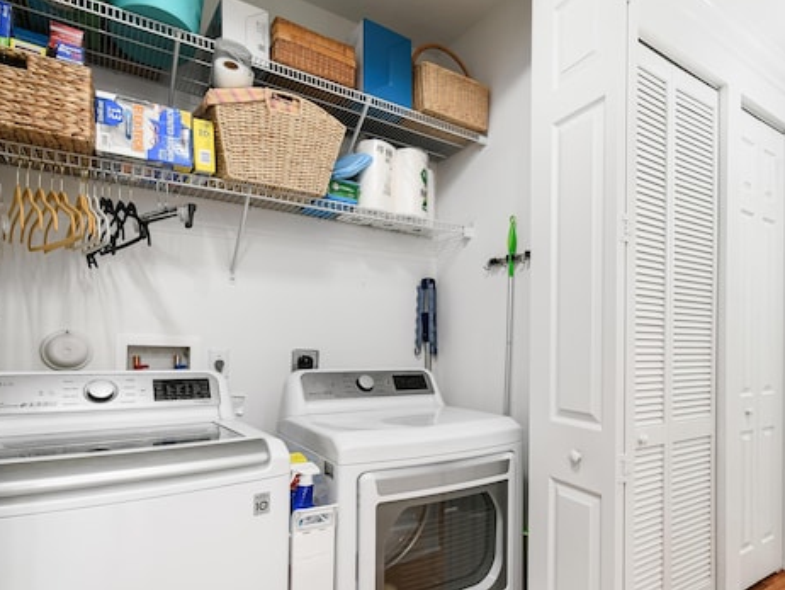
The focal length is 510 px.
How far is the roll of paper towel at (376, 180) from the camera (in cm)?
197.6
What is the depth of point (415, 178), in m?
2.086
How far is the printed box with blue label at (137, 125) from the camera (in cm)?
147.2
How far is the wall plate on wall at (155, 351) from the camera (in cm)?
181.5
